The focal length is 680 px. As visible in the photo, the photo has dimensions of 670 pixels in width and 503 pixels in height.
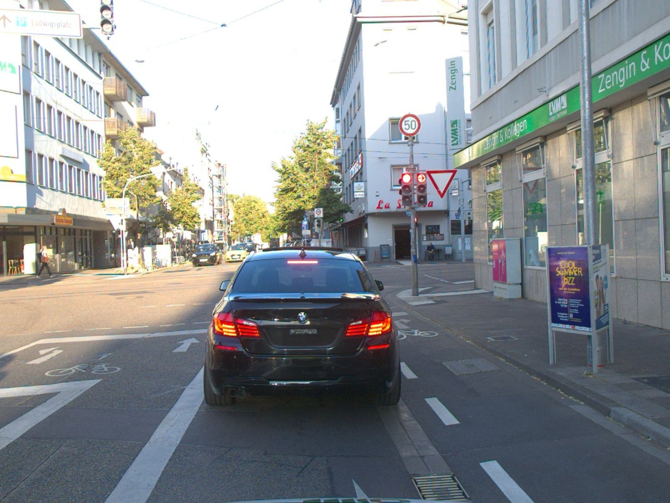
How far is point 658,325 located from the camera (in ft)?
32.3

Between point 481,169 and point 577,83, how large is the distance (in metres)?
5.75

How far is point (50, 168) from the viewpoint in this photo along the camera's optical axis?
40247 millimetres

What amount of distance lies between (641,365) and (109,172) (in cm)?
4190

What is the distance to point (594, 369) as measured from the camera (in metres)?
7.17

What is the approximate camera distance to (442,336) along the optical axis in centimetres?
1058

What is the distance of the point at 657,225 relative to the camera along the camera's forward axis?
9.84 metres

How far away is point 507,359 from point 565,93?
5.31 meters

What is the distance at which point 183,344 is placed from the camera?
10.7 metres

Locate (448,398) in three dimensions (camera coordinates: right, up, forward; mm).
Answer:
(1131, -1391, 6756)

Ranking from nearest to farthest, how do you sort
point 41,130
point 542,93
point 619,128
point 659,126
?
1. point 659,126
2. point 619,128
3. point 542,93
4. point 41,130

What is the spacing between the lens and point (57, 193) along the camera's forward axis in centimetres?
4117

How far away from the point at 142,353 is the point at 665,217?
762 centimetres

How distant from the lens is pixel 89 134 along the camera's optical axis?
48.6m

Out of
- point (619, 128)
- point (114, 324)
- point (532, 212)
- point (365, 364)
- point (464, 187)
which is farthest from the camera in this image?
point (464, 187)

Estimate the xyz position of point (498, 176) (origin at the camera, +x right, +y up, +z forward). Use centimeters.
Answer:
(432, 189, 1797)

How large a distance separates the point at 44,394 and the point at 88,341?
412cm

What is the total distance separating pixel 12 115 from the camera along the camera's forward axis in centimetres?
3525

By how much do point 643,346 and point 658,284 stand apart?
183cm

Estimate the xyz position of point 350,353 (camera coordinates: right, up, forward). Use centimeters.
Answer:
(13, -82, 567)

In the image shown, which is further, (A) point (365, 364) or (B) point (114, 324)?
(B) point (114, 324)

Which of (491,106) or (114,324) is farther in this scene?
(491,106)
